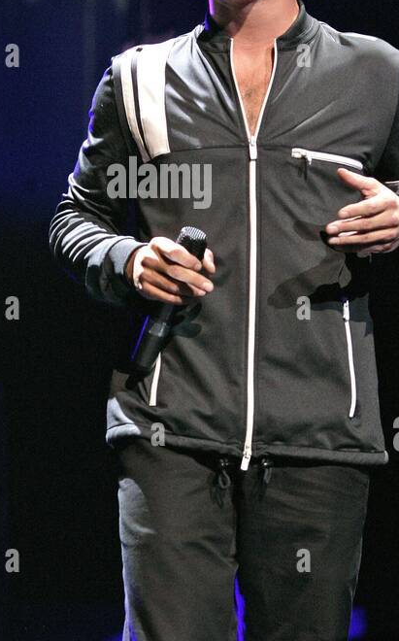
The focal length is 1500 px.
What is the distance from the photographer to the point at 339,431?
311 cm

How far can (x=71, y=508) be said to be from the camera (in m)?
3.95

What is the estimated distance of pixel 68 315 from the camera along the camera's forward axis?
12.9 ft

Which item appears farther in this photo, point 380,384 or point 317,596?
point 380,384

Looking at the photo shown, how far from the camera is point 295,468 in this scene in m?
3.13

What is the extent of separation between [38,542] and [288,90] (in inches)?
55.5

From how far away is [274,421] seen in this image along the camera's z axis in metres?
3.08

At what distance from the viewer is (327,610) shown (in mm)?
3121

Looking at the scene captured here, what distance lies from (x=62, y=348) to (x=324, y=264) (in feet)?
3.27

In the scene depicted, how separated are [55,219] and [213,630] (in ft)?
3.14

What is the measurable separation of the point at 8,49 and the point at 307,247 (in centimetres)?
116

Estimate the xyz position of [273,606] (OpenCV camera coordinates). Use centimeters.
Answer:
(15, 59, 314)

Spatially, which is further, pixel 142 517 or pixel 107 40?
pixel 107 40

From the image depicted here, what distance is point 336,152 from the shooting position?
3208mm

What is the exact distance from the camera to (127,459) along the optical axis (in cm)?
315

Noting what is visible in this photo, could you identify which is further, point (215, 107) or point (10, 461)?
point (10, 461)

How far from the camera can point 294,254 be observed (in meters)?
3.16

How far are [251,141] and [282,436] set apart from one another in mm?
624

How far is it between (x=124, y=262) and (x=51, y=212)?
0.89 metres

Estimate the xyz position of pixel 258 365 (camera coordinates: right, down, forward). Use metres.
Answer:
(0.12, 0.09, 3.11)

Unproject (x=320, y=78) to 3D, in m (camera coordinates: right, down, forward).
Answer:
(0.26, -0.53, 3.25)
